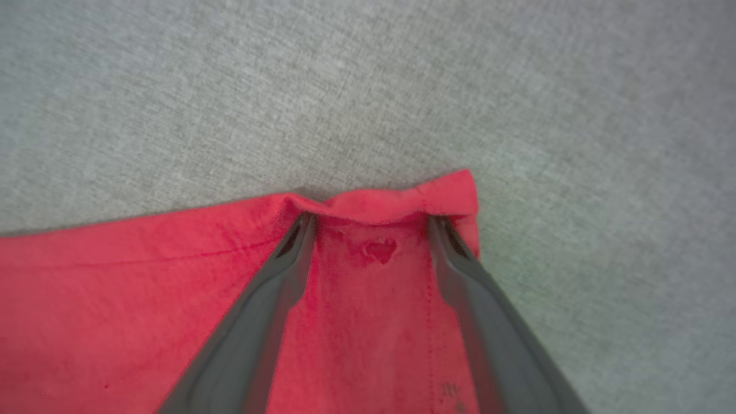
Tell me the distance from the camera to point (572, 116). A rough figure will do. The distance from the camera to point (572, 116) comes out to 9 cm.
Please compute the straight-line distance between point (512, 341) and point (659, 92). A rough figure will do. Between point (512, 341) and point (659, 92), the distance is 10 cm.
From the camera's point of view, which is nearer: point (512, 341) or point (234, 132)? Of point (512, 341) and point (234, 132), the lower depth value goes to point (512, 341).
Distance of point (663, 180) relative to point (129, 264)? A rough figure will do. Between point (129, 264) and point (663, 180), the distance is 19 cm.
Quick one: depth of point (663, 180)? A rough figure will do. The camera is separated from point (663, 180) by 9 cm.
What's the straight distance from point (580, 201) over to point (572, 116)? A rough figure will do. The 3D distance between point (580, 201) and point (572, 116) comes to 3 cm.
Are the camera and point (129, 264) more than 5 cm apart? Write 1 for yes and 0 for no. 1
